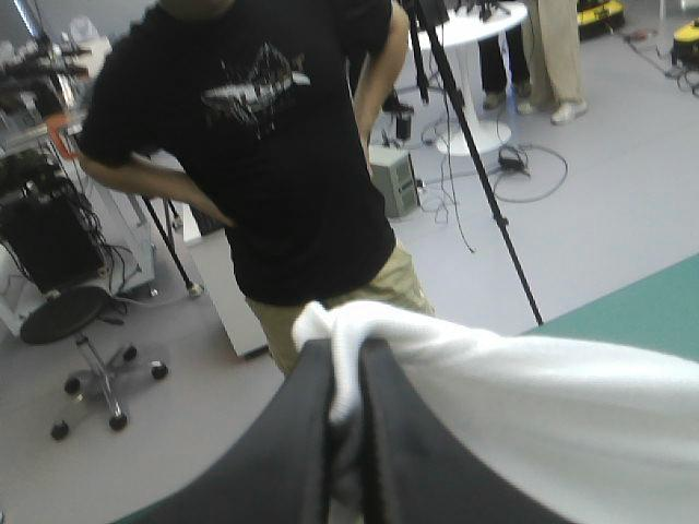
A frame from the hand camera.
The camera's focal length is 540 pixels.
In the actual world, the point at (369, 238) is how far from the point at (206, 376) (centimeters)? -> 128 centimeters
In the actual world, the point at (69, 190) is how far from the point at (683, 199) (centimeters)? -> 271 centimeters
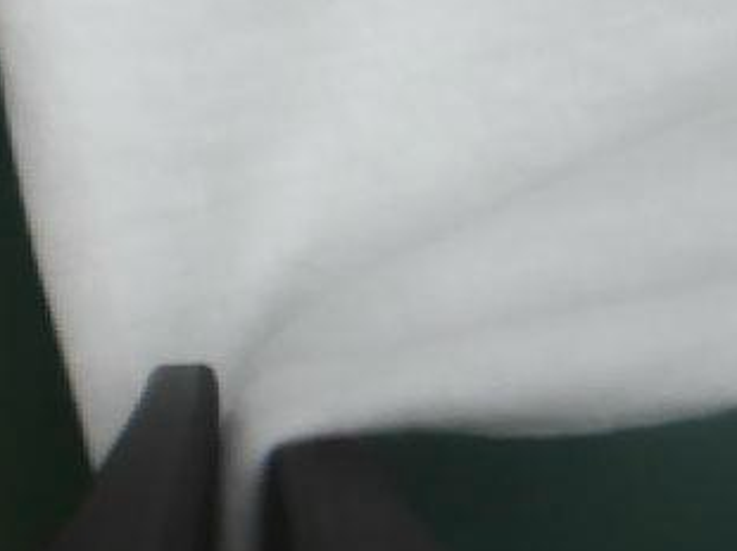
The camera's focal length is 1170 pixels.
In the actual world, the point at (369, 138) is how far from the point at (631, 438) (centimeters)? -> 6 centimeters
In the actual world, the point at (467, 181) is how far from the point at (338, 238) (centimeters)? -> 2 centimeters
